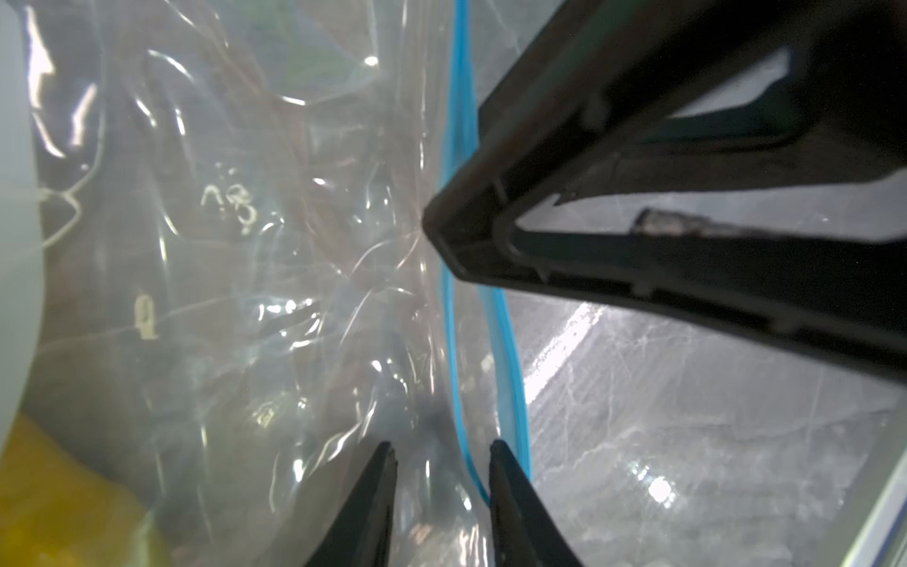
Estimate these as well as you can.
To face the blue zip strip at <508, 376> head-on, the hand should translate 2.3 centimeters right and 0.7 centimeters up.
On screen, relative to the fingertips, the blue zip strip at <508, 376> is higher.
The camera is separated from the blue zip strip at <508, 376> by 11.4 centimeters.
